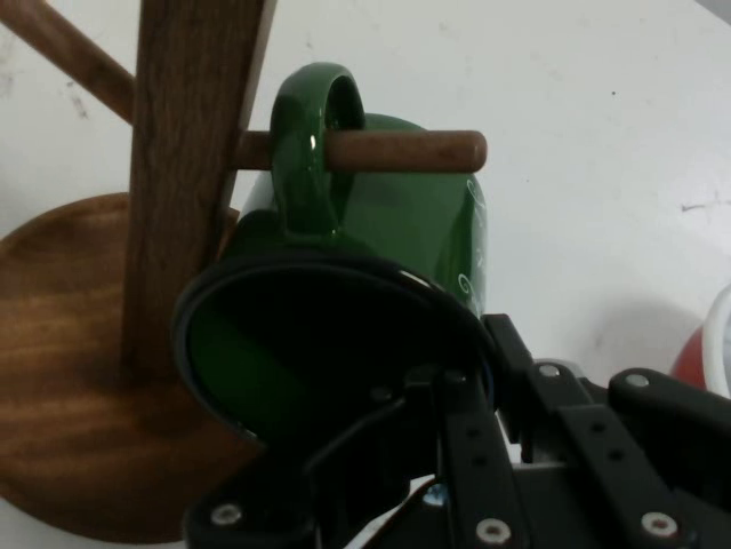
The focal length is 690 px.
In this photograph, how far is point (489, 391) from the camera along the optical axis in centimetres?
16.6

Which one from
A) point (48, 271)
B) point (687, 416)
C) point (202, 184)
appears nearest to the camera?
point (687, 416)

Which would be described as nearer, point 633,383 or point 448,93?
point 633,383

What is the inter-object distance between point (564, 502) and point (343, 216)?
3.25 inches

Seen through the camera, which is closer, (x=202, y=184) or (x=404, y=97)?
(x=202, y=184)

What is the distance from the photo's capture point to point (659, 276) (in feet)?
1.37

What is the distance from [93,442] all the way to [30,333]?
5.2 centimetres

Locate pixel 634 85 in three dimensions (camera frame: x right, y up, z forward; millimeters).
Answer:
(199, 140, 517)

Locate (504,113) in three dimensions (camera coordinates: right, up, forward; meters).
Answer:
(0.090, 0.103, 0.449)

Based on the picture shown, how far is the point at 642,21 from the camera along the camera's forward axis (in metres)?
0.57

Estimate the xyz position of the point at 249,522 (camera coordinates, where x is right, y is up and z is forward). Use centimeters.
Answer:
(-1.8, -3.8, 10.7)

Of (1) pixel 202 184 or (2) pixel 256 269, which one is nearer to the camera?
(2) pixel 256 269

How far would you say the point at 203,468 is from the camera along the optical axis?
0.865 ft

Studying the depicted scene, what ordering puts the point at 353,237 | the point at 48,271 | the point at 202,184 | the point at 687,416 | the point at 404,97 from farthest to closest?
the point at 404,97 > the point at 48,271 > the point at 202,184 > the point at 353,237 > the point at 687,416

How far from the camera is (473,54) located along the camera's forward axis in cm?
47.0

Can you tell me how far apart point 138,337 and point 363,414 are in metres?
0.15

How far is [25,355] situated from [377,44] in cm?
28.3

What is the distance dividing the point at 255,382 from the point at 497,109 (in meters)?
0.30

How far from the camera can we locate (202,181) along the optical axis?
0.640 ft

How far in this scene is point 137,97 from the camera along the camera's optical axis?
176 mm

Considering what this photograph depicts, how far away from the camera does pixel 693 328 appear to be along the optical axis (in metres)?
0.40

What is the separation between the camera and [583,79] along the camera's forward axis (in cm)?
49.8

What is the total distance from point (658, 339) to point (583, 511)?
312 millimetres
